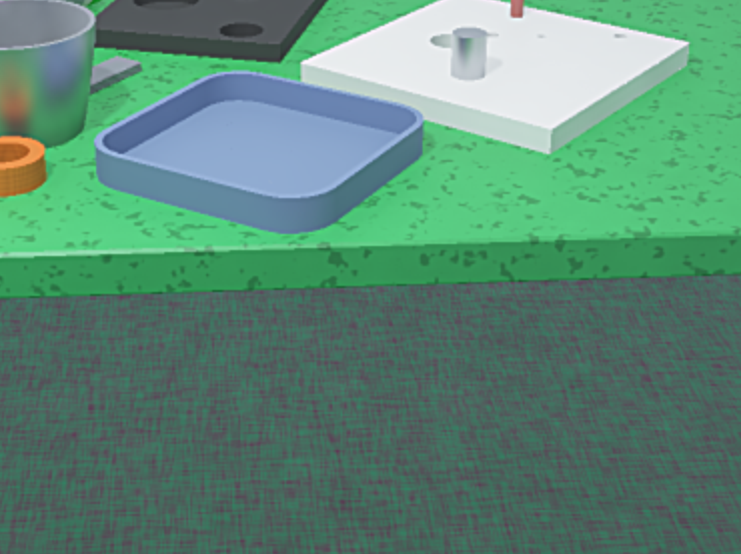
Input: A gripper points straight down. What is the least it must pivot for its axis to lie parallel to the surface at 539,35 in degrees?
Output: 90
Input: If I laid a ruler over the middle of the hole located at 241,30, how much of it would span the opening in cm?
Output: 4
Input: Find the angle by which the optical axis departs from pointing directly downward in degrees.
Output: 62
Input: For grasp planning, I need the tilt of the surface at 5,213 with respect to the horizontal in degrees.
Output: 0
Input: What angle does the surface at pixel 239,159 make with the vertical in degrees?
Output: 90
